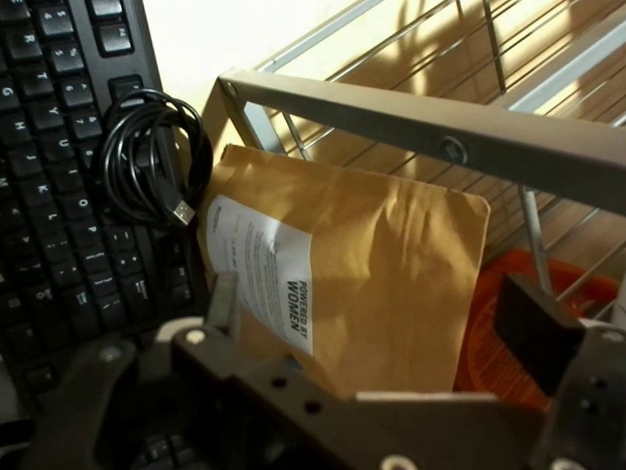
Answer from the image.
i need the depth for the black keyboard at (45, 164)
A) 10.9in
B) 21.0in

A

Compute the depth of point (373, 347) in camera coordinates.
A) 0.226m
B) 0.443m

A

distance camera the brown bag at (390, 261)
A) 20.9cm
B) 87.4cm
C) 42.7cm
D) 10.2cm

A

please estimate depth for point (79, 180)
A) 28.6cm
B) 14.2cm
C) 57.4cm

A

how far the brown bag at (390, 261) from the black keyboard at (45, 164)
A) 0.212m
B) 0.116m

A

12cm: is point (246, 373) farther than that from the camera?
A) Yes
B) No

B

